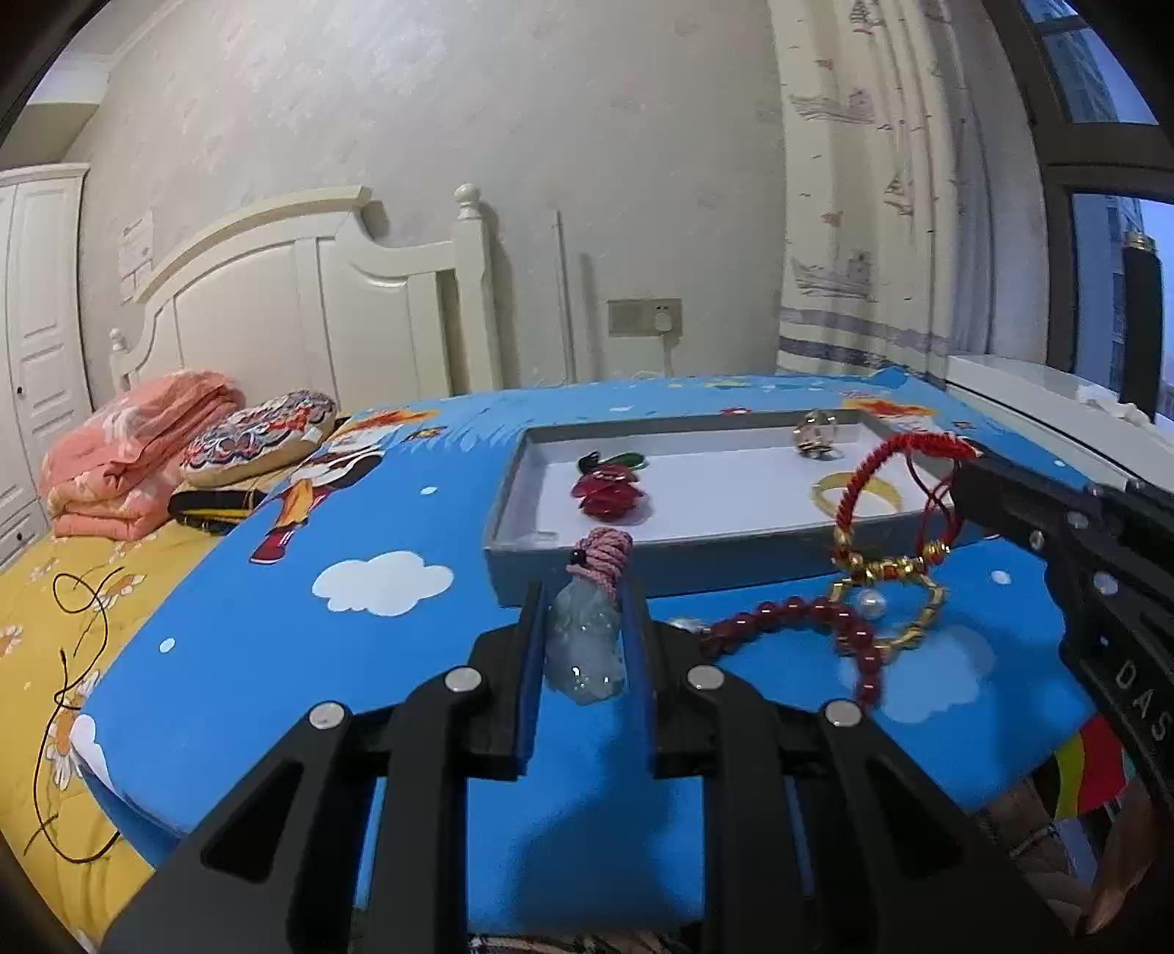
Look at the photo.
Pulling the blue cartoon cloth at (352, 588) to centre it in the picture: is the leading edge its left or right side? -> right
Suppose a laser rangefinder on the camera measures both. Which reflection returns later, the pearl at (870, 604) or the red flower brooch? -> the red flower brooch
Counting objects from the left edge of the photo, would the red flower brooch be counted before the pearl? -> yes
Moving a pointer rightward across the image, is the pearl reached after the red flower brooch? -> yes
